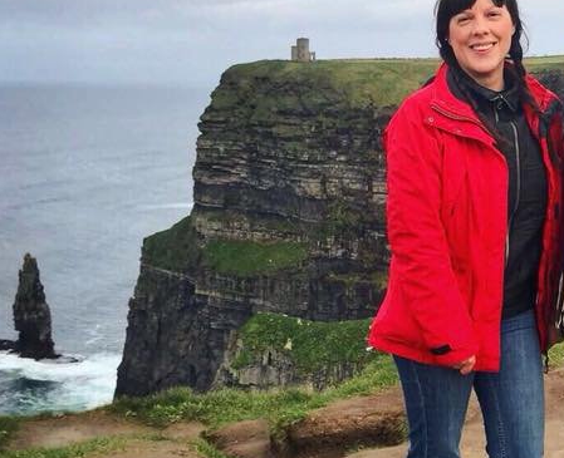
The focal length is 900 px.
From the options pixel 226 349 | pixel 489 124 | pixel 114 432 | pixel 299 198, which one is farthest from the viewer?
pixel 299 198

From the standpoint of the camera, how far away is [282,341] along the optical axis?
4294cm

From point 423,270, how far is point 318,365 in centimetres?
3566

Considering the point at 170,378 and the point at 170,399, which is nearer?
the point at 170,399

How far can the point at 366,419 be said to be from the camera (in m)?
12.2

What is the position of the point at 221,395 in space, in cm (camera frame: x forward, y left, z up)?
(1596, 108, -298)

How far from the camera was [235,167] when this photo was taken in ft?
223

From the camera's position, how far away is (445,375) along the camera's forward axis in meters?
5.25

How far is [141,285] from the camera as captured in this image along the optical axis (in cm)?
6537

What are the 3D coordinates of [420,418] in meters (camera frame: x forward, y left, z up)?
(5.42, -0.83, -1.15)

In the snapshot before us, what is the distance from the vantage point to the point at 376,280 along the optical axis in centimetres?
6034

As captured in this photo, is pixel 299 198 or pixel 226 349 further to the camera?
pixel 299 198

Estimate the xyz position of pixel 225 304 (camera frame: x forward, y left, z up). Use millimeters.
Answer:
(62288, 3920, -5231)

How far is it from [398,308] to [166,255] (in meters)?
61.3

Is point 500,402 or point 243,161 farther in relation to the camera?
point 243,161

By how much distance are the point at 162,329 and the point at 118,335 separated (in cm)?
1121

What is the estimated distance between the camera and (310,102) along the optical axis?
6832 cm

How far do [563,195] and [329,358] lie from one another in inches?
1392

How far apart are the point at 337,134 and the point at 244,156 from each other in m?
7.32

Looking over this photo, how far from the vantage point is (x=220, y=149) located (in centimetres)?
6888

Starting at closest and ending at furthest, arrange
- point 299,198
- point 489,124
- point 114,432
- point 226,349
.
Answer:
point 489,124
point 114,432
point 226,349
point 299,198

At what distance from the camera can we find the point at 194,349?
63.5 m

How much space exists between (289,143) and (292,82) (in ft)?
21.1
